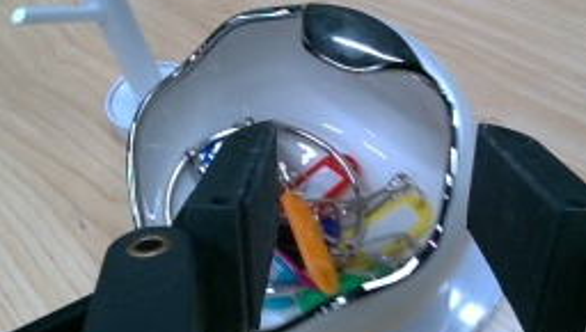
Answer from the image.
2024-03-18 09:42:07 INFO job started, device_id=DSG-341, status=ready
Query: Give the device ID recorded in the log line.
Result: DSG-341
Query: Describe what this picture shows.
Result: A black two-jawed gripper is positioned around the rim of a shiny white bowl-like container with silver trim, which holds colorful key tags and metal rings on a light wood-grain surface.
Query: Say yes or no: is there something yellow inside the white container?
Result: Yes, there is.
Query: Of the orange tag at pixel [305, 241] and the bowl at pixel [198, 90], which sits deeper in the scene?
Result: bowl
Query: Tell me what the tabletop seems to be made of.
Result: It seems to be made of light wood or a wood-look laminate.
